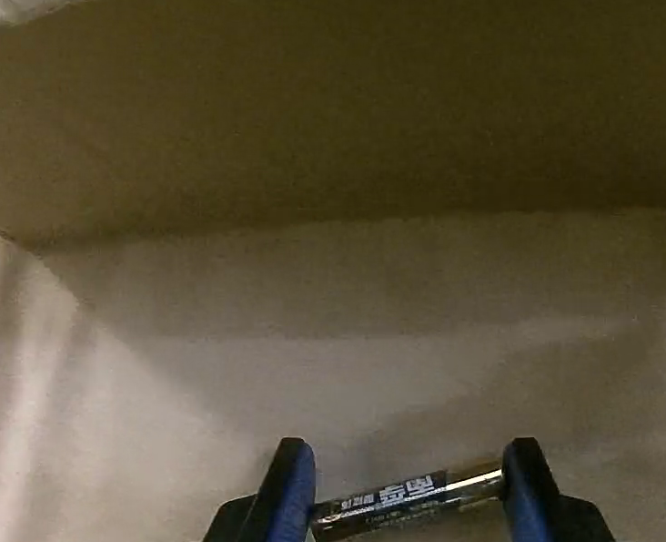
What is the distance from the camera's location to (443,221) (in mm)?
143

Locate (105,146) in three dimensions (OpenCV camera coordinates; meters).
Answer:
(-0.044, -0.024, 0.099)

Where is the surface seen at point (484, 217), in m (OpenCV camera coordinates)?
(0.039, -0.014, 0.142)

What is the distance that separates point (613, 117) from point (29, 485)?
17.5cm

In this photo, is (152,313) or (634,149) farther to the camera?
(152,313)

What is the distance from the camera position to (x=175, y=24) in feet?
0.215

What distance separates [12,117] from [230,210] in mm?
63

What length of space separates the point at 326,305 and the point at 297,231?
0.021 metres

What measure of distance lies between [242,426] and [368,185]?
67 mm

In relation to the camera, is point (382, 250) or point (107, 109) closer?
point (107, 109)

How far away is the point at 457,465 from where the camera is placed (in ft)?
0.416

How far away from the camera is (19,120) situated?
86mm

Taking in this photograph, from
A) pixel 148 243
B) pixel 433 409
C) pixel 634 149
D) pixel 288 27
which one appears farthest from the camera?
pixel 148 243

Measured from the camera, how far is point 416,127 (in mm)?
97

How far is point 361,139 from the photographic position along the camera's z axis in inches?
4.01

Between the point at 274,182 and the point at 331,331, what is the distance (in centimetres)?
4.0

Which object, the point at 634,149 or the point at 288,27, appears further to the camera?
the point at 634,149

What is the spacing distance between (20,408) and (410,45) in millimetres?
147

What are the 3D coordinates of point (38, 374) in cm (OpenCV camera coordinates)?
(-8.9, 2.9, 14.9)

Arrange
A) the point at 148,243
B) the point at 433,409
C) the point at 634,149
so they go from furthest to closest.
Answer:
the point at 148,243
the point at 433,409
the point at 634,149

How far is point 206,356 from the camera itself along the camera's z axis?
14.3 cm

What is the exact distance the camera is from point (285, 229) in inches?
5.85

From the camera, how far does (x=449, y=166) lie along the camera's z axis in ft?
0.372
